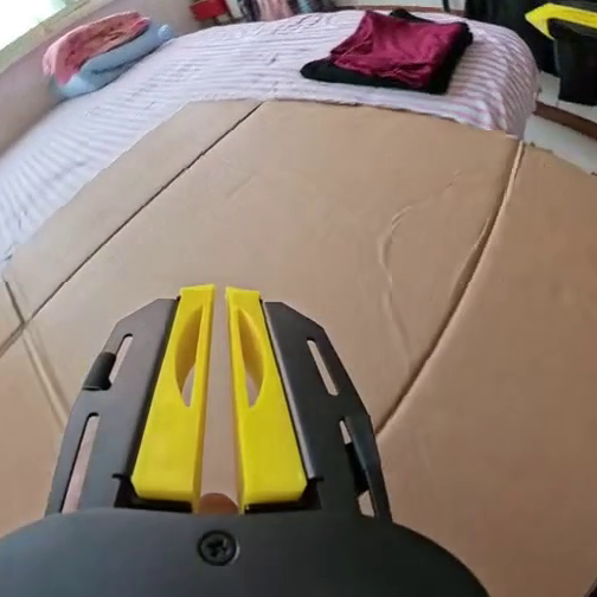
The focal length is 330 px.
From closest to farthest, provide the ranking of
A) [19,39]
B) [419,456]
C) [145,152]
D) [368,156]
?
[419,456], [368,156], [145,152], [19,39]

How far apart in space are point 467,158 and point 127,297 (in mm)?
556

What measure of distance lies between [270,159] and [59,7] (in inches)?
103.30

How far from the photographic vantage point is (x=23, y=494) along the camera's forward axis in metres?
0.29

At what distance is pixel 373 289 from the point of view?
37.6 cm

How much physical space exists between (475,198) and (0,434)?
765mm

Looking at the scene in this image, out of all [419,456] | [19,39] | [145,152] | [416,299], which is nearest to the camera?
[419,456]

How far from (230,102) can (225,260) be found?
558 millimetres

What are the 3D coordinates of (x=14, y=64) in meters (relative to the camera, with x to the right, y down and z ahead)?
(-1.670, -1.517, 1.255)

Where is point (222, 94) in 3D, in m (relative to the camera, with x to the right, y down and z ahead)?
(-0.189, -0.580, 0.829)

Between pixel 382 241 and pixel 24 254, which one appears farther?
pixel 24 254

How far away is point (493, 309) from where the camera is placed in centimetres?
33.3

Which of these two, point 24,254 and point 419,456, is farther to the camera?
point 24,254

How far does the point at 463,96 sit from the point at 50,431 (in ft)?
3.02

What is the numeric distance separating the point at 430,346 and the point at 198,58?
1.43 m

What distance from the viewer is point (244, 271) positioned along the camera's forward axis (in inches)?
16.80

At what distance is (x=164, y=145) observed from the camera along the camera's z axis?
2.343 ft

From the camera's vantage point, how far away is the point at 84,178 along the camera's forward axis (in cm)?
77.6

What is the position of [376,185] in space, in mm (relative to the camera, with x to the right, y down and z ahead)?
(116, -159, 469)

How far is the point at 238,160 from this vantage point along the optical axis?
0.59 meters

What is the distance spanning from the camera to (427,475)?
0.26m

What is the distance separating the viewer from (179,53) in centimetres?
128.9

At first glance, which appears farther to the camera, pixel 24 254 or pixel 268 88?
pixel 268 88
